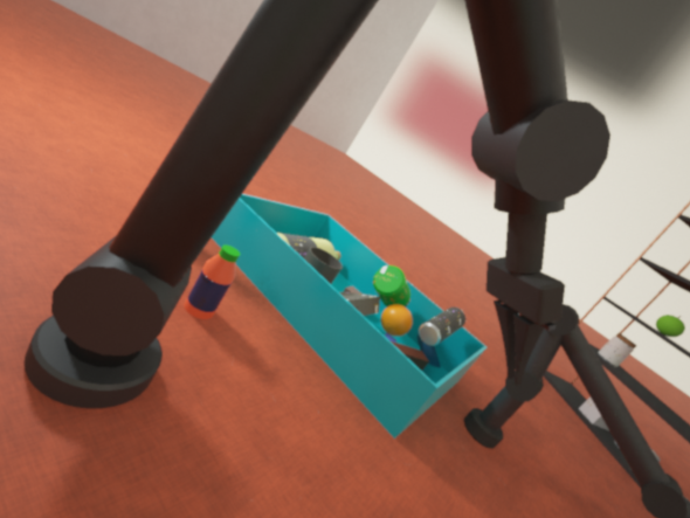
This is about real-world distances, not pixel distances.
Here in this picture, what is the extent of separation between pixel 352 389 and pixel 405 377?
0.107 meters

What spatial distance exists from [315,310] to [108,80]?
60.49 inches

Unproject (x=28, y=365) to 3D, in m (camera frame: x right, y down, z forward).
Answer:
(-0.320, 0.108, 0.389)

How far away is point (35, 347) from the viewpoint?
38.8cm

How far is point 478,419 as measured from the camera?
794 mm

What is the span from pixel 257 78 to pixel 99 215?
561 millimetres

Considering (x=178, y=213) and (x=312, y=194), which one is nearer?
(x=178, y=213)

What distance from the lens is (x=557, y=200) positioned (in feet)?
1.321

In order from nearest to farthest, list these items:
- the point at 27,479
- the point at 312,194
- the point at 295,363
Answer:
the point at 27,479, the point at 295,363, the point at 312,194

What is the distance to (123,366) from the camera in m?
0.425

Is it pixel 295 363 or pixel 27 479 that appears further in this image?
pixel 295 363

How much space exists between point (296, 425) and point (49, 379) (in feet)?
0.989

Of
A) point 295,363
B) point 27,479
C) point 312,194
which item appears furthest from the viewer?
point 312,194

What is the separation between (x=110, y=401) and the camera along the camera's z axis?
407 mm

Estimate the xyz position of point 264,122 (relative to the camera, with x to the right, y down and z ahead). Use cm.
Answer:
(-7.0, -11.9, 33.3)

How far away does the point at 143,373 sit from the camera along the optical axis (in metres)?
0.432

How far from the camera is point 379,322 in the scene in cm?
102.2

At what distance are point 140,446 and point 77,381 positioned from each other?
0.092m

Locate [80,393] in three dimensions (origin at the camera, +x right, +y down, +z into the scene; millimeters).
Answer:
(-265, 135, 385)

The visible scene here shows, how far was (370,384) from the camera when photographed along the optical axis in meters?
0.670

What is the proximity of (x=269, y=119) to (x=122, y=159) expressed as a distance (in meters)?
0.843

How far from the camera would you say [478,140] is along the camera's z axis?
455 millimetres
